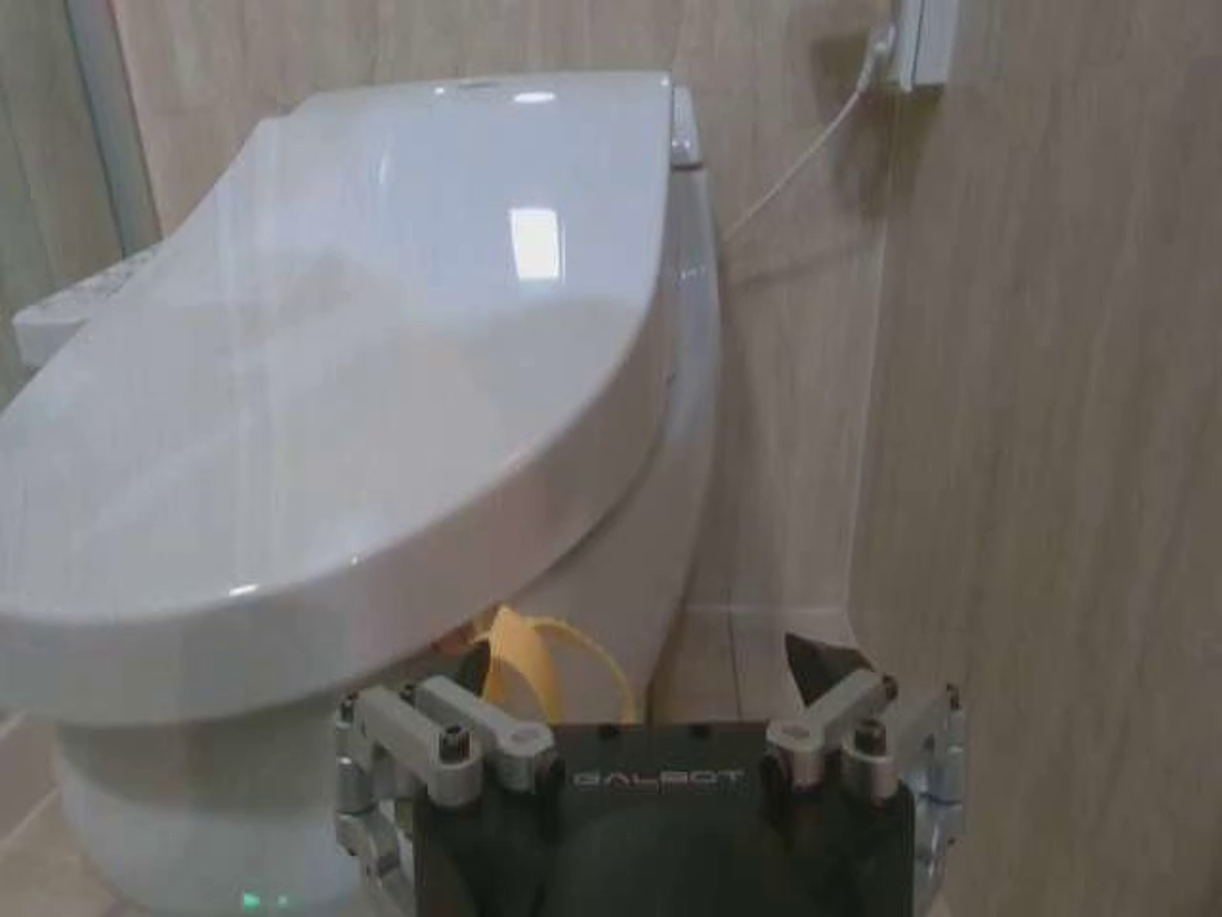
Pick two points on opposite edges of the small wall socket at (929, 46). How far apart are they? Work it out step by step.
Actual span ≈ 5.6 cm
Opposite edges: (896, 43), (953, 49)
Span in the image = √((953 - 896)² + (49 - 43)²) = 57 px
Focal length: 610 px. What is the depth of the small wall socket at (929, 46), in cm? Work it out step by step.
Distance = focal length × actual span / span in the image = 610 × 5.6 / 57 = 59.9 cm
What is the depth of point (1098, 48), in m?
0.390
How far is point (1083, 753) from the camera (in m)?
0.376
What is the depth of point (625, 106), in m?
0.495
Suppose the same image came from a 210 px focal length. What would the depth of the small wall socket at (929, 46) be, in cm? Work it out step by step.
Distance = focal length × actual span / span in the image = 210 × 5.6 / 57 = 20.6 cm
